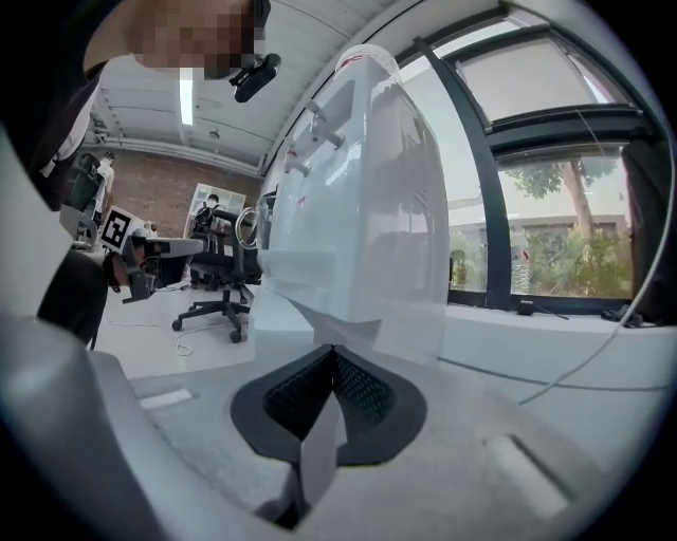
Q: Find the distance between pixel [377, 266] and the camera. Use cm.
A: 14 cm
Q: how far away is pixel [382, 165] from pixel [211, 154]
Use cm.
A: 391 cm
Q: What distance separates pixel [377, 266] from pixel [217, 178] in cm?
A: 406 cm
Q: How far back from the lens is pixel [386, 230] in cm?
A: 15 cm
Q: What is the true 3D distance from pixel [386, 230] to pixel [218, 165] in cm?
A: 410 cm
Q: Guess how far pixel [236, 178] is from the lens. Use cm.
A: 290 cm
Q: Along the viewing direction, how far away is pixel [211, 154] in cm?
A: 226 cm
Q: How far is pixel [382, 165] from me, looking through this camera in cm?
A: 15 cm
